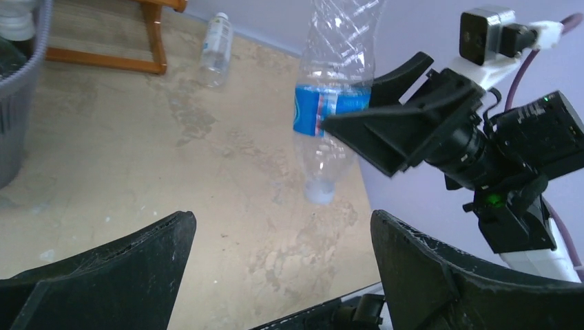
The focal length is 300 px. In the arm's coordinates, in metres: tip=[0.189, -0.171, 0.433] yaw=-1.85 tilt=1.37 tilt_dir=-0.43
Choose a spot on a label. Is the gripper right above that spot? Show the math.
Label: pixel (327, 102)
Where the gripper would land: (115, 283)
Error right in the image ≈ 0.056 m
Error up in the image ≈ 0.113 m
Image right, in the arm's axes = (cos(yaw), sin(yaw)) = (cos(-1.85), sin(-1.85)) = (-0.276, -0.961)
Image up, in the arm's axes = (-sin(yaw), cos(yaw)) = (0.961, -0.276)
Move = error right * image right + error up * image up = 0.056 * (-0.276, -0.961) + 0.113 * (0.961, -0.276) = (0.093, -0.085) m
Goal = tip + move = (0.189, -0.171) + (0.093, -0.085) = (0.282, -0.256) m
Length of the move = sqrt(0.093^2 + (-0.085)^2) = 0.126 m
Lined up (within 0.02 m)? 0.126 >= 0.02, so no
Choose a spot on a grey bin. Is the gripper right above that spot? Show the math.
Grey bin: pixel (18, 85)
Where the gripper would land: (115, 283)
Error right in the image ≈ -0.142 m
Error up in the image ≈ 0.107 m
Image right, in the arm's axes = (cos(yaw), sin(yaw)) = (cos(-1.85), sin(-1.85)) = (-0.276, -0.961)
Image up, in the arm's axes = (-sin(yaw), cos(yaw)) = (0.961, -0.276)
Move = error right * image right + error up * image up = -0.142 * (-0.276, -0.961) + 0.107 * (0.961, -0.276) = (0.142, 0.107) m
Goal = tip + move = (0.189, -0.171) + (0.142, 0.107) = (0.331, -0.064) m
Length of the move = sqrt(0.142^2 + 0.107^2) = 0.178 m
Lined up (within 0.02 m)? 0.178 >= 0.02, so no
